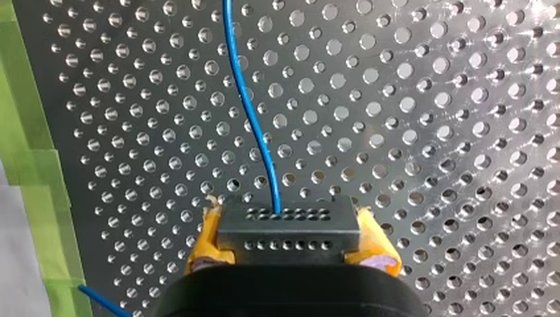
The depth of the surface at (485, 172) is 9.6 in.
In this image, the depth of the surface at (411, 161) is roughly 9.9 in.
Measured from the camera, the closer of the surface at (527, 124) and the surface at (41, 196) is the surface at (527, 124).
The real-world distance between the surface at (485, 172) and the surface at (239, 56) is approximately 6.7 in.
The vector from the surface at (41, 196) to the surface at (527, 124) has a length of 13.5 in.
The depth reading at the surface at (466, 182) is 9.8 in.
